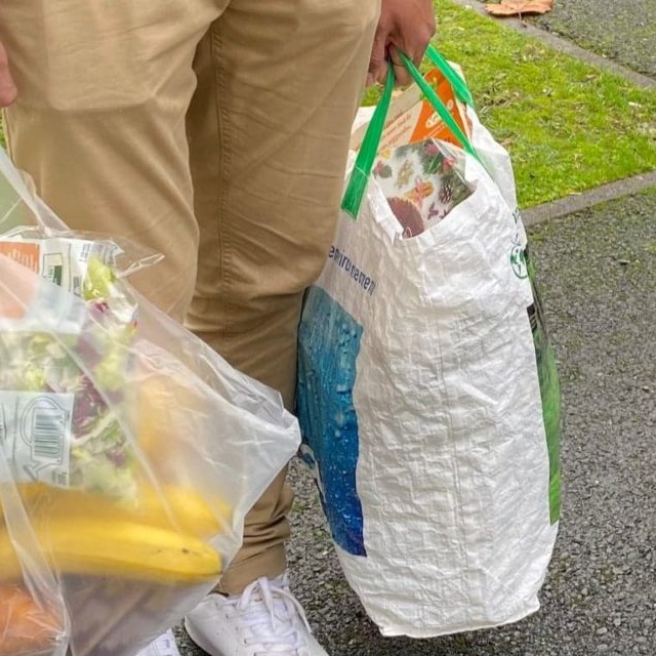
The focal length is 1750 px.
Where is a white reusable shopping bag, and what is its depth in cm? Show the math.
Location: (432, 407)
Opposite edges: (432, 56), (448, 631)
Apparent span = sqrt((448 - 432)^2 + (631 - 56)^2) = 575 px
Physical span: about 54.4 cm
Distance from the camera = focal length * physical span / apparent span = 1750 * 54.4 / 575 = 165.6 cm
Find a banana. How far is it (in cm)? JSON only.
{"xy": [100, 506], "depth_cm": 141.5}
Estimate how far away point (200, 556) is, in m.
1.466
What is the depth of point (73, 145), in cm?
139.6
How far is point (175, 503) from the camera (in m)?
1.448
